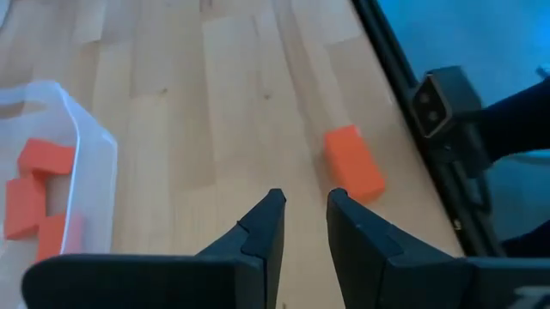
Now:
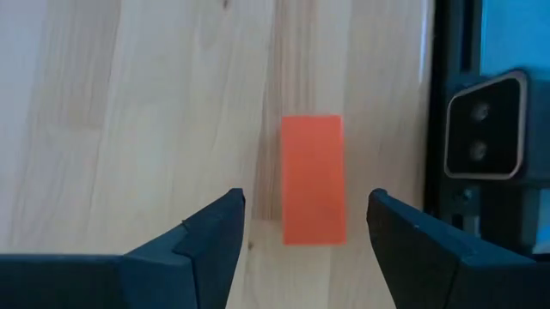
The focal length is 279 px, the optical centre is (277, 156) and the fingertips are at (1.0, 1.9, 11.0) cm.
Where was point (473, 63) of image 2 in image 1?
[414, 83]
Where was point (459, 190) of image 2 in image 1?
[442, 147]
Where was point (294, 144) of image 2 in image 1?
[335, 145]
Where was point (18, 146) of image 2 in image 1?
[167, 208]
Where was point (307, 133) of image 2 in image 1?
[340, 137]
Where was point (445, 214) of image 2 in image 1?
[440, 163]
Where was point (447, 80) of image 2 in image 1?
[404, 95]
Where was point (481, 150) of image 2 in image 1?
[434, 115]
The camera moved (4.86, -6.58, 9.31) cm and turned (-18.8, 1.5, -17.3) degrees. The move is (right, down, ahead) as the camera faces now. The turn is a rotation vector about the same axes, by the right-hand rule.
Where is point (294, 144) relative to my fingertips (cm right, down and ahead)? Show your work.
Same point in image 1: (335, 145)
Lens distortion: small
Without the rotation = (335, 145) rotated by (18.8, -1.5, 17.3) degrees = (346, 69)
Shift in y = 69 − 144 = -75 px
Pixels from centre = 69 − 156 = -87 px
Depth = (focal length × move down − pixels from centre × move ahead) ÷ shift = (279 × (-6.58) − (-87) × 9.31) ÷ (-75) = (-1835.82 − (-809.97)) ÷ (-75) = -1025.85 ÷ (-75) = 13.7 cm
Right of the camera = (x − centre x) × depth ÷ focal length = (294 − 277) × 13.7 ÷ 279 = 0.8 cm
Down from the camera = (y − centre y) × depth ÷ focal length = (144 − 156) × 13.7 ÷ 279 = -0.6 cm
From the fingertips = (right, down, depth) − fingertips = (0.8, -0.6, 13.7) − (1.0, 1.9, 11.0) = (-0.2, -2.5, 2.7) cm
Would closing now pinch that exact spot? no
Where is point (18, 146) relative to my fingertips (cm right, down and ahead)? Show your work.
Same point in image 1: (167, 208)
Lens distortion: small
Without the rotation = (167, 208) rotated by (18.8, -1.5, 17.3) degrees = (160, 80)
Shift in x = 160 − 18 = 142 px
Pixels from centre = 160 − 277 = -117 px
Depth = (focal length × move right − pixels from centre × move ahead) ÷ shift = (279 × 4.86 − (-117) × 9.31) ÷ 142 = (1355.94 − (-1089.27)) ÷ 142 = 2445.21 ÷ 142 = 17.2 cm
Right of the camera ≈ -16.2 cm
Down from the camera ≈ -0.6 cm
From the fingertips = (right, down, depth) − fingertips = (-16.2, -0.6, 17.2) − (1.0, 1.9, 11.0) = (-17.2, -2.5, 6.2) cm
Would closing now pinch that exact spot? no
